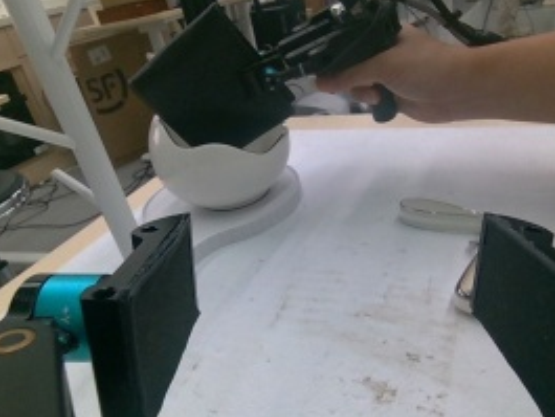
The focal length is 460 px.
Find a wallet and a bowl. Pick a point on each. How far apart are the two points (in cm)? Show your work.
Wallet: pixel (208, 78), depth ≈ 38.3 cm
Bowl: pixel (218, 172), depth ≈ 39.2 cm
Offset across the image ≈ 7.9 cm
Depth offset = 39.2 − 38.3 = 0.9 cm
Straight-line distance = √(offset across the image² + depth offset²) = √(7.9² + 0.9²) = 8.0 cm
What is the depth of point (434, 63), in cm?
36.2
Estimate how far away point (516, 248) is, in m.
0.092
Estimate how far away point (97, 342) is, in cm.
7.4
